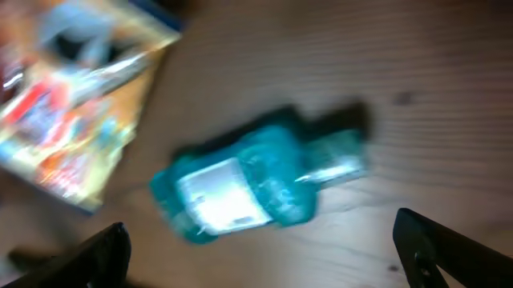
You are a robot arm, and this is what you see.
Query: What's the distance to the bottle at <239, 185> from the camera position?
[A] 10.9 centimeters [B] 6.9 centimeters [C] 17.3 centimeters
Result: C
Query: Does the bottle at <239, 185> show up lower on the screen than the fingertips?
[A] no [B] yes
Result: A
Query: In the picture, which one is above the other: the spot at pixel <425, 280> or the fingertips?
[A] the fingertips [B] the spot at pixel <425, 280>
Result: A
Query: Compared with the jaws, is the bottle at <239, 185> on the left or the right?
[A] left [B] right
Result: A
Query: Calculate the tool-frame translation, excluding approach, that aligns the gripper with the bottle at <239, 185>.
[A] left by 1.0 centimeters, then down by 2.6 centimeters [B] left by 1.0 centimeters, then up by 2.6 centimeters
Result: A
